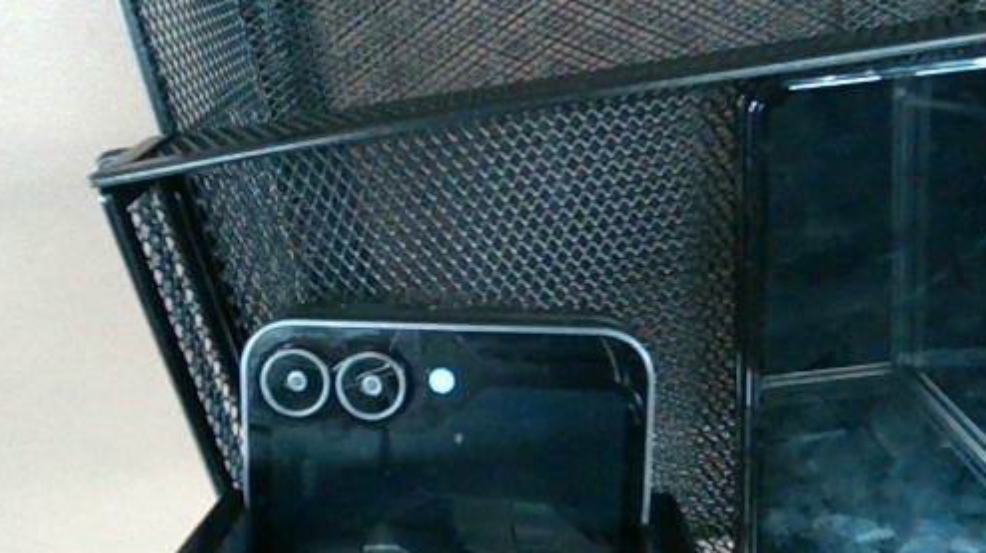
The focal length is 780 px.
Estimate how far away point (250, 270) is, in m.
0.20
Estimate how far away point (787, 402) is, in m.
0.18
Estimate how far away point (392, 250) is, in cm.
24.6
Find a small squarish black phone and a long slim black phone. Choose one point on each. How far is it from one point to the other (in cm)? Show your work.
Small squarish black phone: pixel (444, 442), depth ≈ 14.0 cm
Long slim black phone: pixel (899, 340), depth ≈ 17.1 cm
Offset in the image plane ≈ 10.0 cm
Depth offset = 17.1 - 14.0 = 3.1 cm
Straight-line distance = √(offset in the image plane² + depth offset²) = √(10.0² + 3.1²) = 10.5 cm
